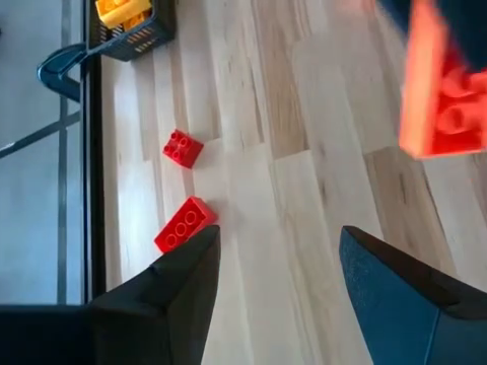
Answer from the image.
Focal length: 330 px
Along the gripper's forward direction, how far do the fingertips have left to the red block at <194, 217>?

204 millimetres

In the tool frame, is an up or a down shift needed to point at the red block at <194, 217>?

Down

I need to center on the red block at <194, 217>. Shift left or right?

Left

